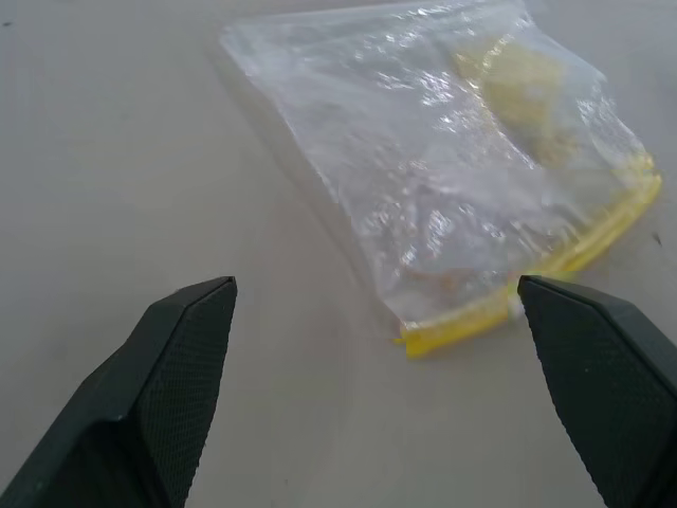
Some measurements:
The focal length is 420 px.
Compare the spot at (661, 424) with the spot at (565, 303): which one is closer to the camera? -> The spot at (661, 424).
If I'm looking through this camera, how far away is the spot at (611, 174)? No need to be exact. Say it as you would aloud. -> Nineteen centimetres.
Does the spot at (575, 300) appear closer to the camera than the spot at (534, 147) in this picture? -> Yep.
How much distance lies between the spot at (534, 147) and the spot at (565, 303), point to point? No need to be exact. Say it as you would aloud. -> Thirteen centimetres.
Find the depth of the spot at (621, 460). No need to be exact. Say it as you would aloud. -> Seven centimetres.
Camera distance of the spot at (471, 77)? No need to be exact. Say it as you would aloud. -> Twenty centimetres.
Compute the norm of the vector from the spot at (621, 460) to the spot at (611, 174). No need to be exact. Say it as you would aloud. -> Seventeen centimetres.
Using depth, how far is the spot at (471, 77) from the spot at (575, 300)? No need to be exact. Say it as you would aloud. -> Fifteen centimetres.
